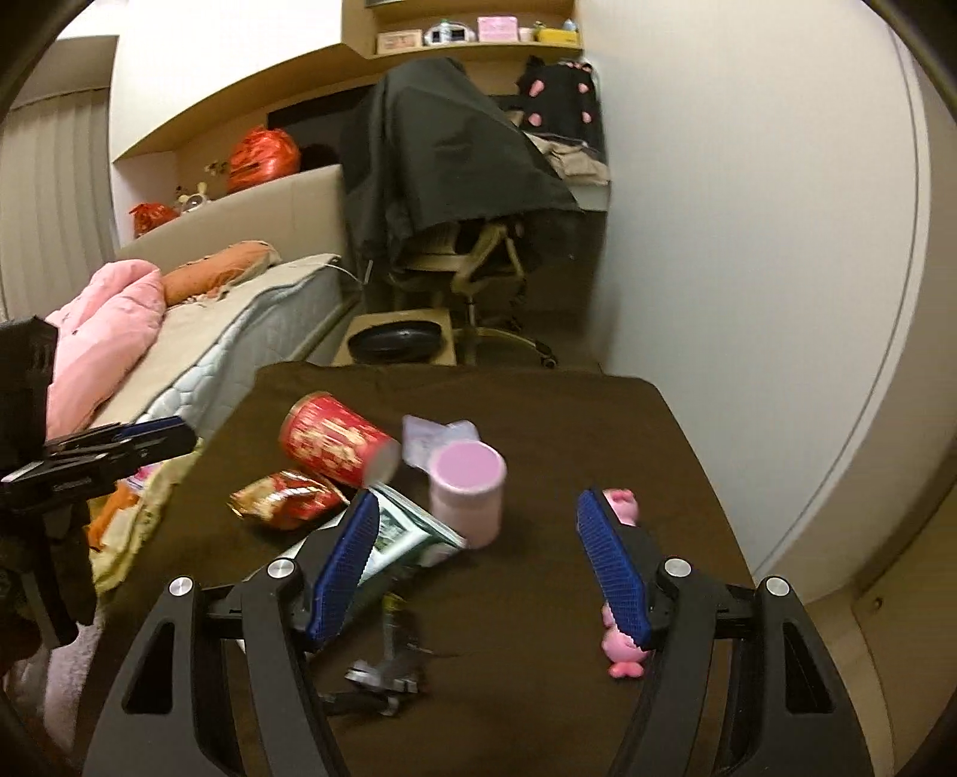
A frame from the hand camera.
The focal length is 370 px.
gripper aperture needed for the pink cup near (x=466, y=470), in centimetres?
4.8 centimetres.
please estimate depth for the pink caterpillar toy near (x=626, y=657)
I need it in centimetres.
17.1 centimetres.
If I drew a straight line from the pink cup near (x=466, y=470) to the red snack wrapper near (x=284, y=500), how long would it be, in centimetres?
14.6 centimetres.
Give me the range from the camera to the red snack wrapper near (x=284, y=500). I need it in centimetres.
25.1 centimetres.
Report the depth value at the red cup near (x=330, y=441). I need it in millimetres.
275 millimetres.
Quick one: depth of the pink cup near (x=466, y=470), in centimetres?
24.0 centimetres.
